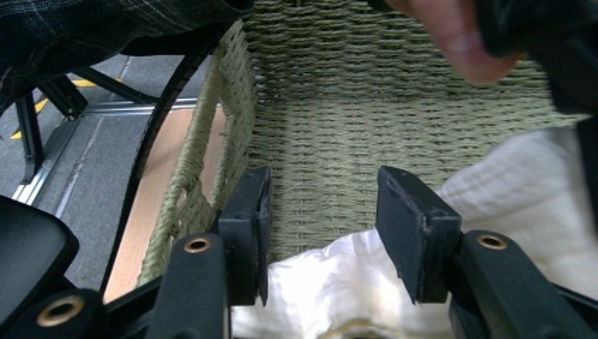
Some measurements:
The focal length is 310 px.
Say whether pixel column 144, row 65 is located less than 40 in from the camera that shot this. No
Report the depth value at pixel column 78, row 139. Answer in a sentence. In this image, the depth of pixel column 78, row 139 is roughly 47.0 in.
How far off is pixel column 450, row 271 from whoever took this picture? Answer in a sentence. Pixel column 450, row 271 is at a depth of 2.8 in.
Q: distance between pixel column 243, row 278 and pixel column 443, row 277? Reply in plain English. Straight-line distance, pixel column 243, row 278 to pixel column 443, row 277: 1.9 in.
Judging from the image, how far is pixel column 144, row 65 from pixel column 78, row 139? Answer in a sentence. The direct distance between pixel column 144, row 65 and pixel column 78, row 139 works out to 17.4 in.
